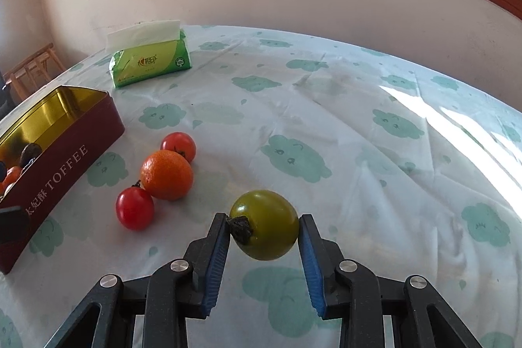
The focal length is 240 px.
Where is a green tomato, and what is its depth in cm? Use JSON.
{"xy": [268, 230], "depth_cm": 10.6}
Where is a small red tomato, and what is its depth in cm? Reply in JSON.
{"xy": [180, 142], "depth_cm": 19.0}
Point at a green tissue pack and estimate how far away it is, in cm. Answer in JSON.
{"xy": [136, 63], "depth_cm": 31.7}
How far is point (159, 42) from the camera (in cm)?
31.6
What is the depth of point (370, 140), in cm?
22.4
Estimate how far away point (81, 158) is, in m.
0.196
